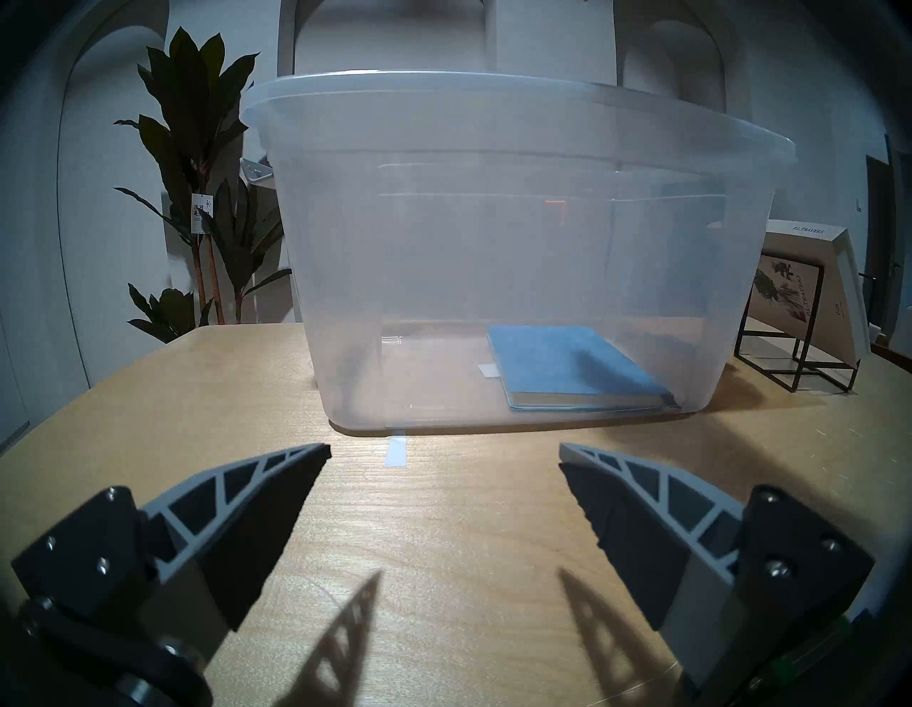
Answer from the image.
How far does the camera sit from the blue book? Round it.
The blue book sits about 25 cm away.

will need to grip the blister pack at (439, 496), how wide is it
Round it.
I can't spot any blister pack.

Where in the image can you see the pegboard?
I'd need a view that shows the pegboard, and this one doesn't.

